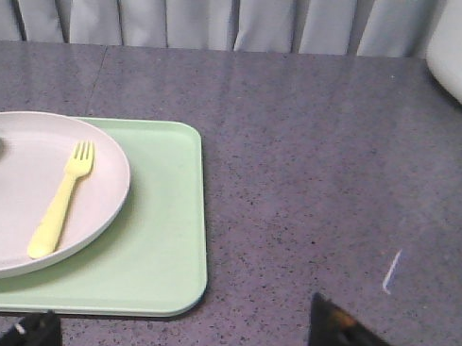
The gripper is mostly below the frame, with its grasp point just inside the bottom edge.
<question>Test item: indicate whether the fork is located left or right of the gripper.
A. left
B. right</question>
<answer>A.</answer>
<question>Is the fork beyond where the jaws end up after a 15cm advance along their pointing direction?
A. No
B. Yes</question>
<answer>B.</answer>
